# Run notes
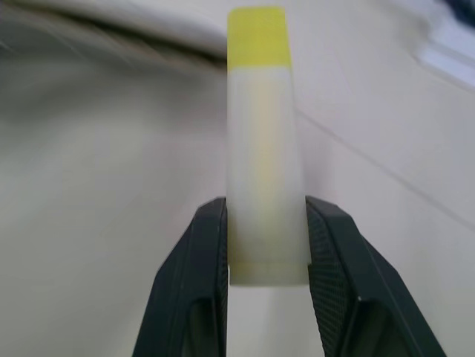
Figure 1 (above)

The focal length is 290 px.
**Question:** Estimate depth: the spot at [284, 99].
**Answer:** About 10.0 centimetres

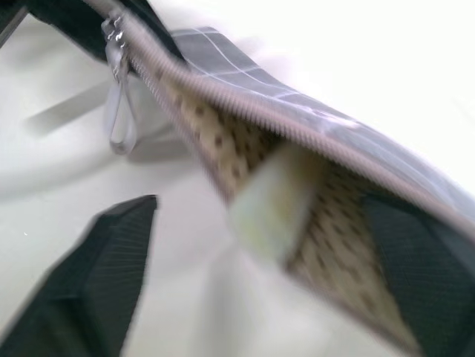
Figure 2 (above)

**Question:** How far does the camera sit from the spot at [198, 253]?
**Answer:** About 13.9 centimetres

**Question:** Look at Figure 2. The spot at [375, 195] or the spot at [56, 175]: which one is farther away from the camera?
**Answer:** The spot at [56, 175]

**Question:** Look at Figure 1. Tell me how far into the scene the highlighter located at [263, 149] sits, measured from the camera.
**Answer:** About 9.3 centimetres

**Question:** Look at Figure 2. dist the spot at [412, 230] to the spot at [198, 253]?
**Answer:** About 9.4 centimetres

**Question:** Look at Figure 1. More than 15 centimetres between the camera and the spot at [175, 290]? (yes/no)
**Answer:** No

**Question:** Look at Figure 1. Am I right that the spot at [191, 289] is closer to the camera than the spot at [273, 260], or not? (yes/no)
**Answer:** Yes

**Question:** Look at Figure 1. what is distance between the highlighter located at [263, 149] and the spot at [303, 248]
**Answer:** About 3.2 centimetres

